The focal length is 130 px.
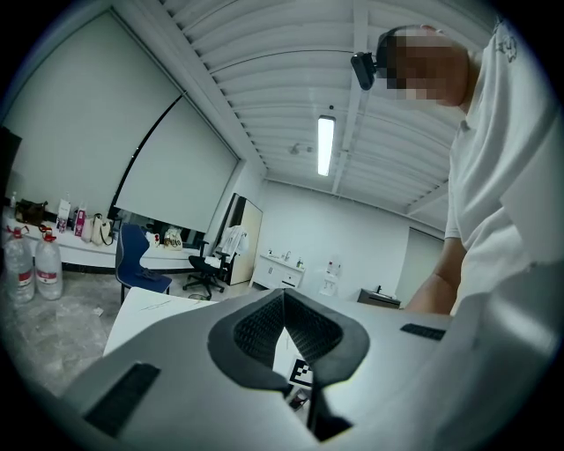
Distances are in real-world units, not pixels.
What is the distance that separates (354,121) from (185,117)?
2526 millimetres

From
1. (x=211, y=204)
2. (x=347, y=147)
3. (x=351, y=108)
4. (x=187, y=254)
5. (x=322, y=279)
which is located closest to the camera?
(x=351, y=108)

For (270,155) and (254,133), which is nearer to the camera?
(254,133)

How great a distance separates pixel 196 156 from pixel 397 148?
134.29 inches

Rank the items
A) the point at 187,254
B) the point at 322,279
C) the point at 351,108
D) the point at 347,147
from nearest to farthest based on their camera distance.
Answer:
the point at 351,108 → the point at 347,147 → the point at 187,254 → the point at 322,279

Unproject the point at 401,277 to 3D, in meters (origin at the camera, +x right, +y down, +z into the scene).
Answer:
(3.063, 1.390, 2.634)

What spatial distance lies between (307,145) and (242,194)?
1921 millimetres

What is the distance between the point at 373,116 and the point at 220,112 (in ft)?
7.940

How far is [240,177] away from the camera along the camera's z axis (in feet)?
9.869

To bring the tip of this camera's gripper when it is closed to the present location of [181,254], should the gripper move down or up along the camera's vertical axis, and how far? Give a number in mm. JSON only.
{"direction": "down", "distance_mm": 501}

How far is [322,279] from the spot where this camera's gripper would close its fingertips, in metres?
3.408

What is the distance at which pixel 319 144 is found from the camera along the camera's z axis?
5.653 feet

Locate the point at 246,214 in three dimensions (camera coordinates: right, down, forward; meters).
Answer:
(-0.864, -0.234, 3.065)

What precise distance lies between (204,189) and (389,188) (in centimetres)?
401.6

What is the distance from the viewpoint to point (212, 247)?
2.701m

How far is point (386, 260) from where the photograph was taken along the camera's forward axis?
2.845 m

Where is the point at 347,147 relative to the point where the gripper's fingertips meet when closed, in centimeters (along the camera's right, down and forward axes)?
(98.7, -124.0, 165.8)

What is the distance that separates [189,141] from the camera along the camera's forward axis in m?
1.758

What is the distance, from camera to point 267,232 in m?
3.704

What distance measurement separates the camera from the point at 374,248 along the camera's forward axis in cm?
298.4

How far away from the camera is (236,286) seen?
2.673 m

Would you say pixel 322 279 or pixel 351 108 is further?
pixel 322 279

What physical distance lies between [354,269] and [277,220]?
7.901 feet

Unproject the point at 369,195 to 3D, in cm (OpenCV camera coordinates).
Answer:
(230.4, -78.1, 313.8)

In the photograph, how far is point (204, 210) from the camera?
8.368ft

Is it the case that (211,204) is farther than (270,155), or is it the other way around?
(270,155)

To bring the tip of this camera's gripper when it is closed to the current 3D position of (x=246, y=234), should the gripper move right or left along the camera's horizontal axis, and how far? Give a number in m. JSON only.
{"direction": "left", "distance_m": 0.704}
